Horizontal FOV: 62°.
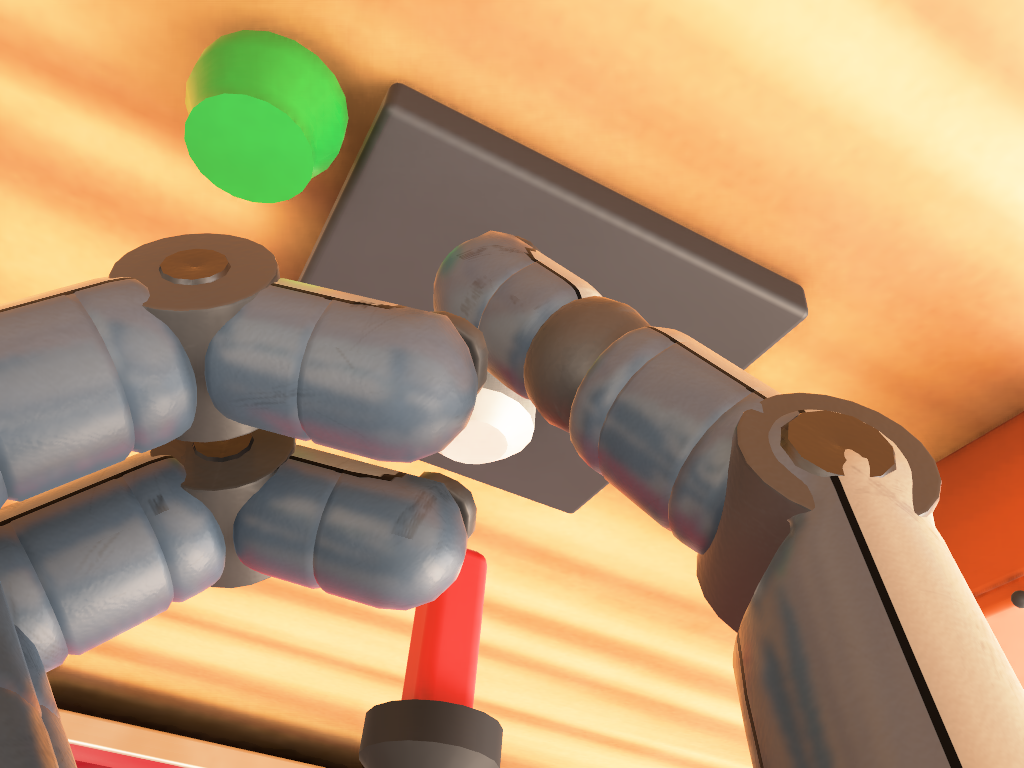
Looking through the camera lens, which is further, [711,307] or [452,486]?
[711,307]

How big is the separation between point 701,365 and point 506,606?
246mm

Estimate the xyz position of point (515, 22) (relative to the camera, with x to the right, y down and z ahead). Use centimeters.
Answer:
(0.1, -6.3, 14.9)

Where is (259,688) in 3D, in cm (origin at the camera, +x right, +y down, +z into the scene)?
(-12.2, 14.7, 41.1)

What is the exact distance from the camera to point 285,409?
0.266 feet

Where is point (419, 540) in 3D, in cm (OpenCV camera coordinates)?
(-1.0, 1.7, 9.2)

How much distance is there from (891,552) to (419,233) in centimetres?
12.2

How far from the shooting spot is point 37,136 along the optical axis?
0.573 feet

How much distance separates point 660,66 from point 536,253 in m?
0.057

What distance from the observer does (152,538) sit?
9.0 centimetres

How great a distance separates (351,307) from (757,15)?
0.334 feet

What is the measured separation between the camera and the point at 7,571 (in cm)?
8.2

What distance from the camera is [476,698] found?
1.313ft

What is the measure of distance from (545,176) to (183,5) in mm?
71

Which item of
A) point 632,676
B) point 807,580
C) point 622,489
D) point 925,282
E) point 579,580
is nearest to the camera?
point 807,580

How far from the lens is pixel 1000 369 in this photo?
8.13 inches

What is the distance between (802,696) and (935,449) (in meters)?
0.191

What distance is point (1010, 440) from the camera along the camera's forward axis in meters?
0.217

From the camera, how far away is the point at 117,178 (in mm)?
181

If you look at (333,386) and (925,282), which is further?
(925,282)

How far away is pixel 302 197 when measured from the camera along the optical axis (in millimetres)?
182

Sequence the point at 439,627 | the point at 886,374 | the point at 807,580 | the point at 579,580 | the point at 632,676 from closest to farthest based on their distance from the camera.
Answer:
the point at 807,580
the point at 439,627
the point at 886,374
the point at 579,580
the point at 632,676

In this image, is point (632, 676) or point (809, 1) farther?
point (632, 676)
